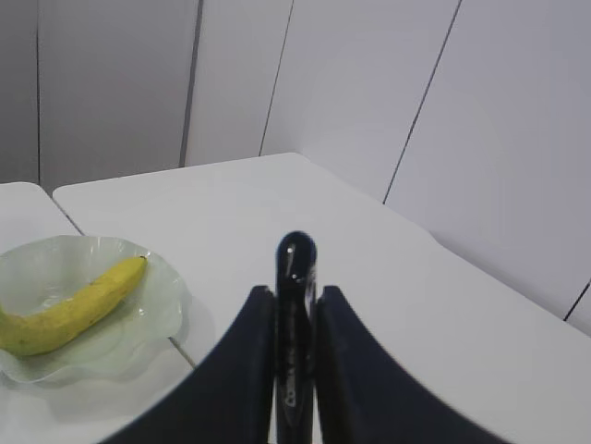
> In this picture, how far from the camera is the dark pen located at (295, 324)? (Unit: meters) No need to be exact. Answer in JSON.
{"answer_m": 0.10}
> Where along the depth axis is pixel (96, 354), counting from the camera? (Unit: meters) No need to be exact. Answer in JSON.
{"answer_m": 0.50}
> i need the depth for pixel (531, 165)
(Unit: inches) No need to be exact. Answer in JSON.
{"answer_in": 32}
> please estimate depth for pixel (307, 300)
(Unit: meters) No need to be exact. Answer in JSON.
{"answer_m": 0.10}
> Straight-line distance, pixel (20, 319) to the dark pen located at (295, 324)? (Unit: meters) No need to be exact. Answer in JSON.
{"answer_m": 0.46}
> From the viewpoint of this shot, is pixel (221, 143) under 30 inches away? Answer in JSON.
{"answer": false}
